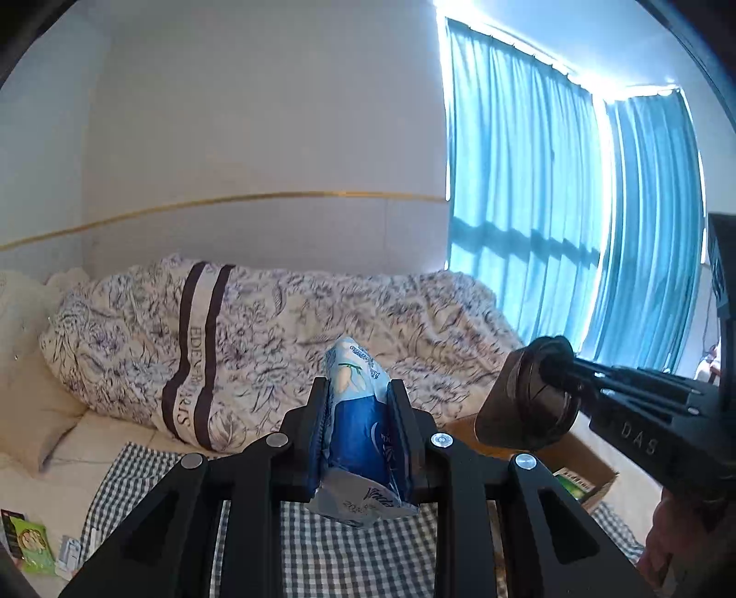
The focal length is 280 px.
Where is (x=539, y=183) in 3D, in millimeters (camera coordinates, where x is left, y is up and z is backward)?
(-1160, 836, -1379)

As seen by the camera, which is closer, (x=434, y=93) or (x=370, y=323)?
(x=370, y=323)

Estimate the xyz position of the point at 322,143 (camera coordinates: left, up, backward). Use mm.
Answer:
(157, 783, -1117)

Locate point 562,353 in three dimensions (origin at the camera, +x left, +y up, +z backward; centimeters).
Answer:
(-11.6, -2.2, -12.8)

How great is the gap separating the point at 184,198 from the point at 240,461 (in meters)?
1.416

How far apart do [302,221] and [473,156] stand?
990mm

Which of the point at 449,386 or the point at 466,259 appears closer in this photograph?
the point at 449,386

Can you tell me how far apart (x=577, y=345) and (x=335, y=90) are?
256.4 centimetres

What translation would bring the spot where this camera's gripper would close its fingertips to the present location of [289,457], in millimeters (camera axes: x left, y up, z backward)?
(18, -5, 60)

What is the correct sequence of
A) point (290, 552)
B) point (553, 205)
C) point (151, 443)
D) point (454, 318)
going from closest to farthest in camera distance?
1. point (290, 552)
2. point (151, 443)
3. point (454, 318)
4. point (553, 205)

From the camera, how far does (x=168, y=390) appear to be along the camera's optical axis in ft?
1.800

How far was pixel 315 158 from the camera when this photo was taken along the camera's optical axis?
113.6 cm

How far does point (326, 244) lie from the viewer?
1.268 meters

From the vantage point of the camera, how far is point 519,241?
4.876ft

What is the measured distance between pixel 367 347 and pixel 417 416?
70.3cm

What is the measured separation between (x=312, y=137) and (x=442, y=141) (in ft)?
2.092

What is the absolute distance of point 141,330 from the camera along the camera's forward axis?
27.38 inches

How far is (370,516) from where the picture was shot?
0.088 m

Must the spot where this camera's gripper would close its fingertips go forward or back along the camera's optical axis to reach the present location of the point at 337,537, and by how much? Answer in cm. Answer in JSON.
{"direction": "forward", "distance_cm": 24.8}

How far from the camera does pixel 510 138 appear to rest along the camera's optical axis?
1.260 metres

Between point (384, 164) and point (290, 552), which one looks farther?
point (384, 164)

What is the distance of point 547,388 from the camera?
120 millimetres

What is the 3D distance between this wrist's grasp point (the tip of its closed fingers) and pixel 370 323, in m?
0.700

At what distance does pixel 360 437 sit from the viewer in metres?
0.086

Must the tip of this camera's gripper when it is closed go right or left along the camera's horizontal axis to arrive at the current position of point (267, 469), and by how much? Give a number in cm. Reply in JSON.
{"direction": "left", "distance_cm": 2.2}

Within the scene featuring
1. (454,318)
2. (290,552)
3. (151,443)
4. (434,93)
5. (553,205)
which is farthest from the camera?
(553,205)

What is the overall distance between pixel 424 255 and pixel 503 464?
1.374 metres
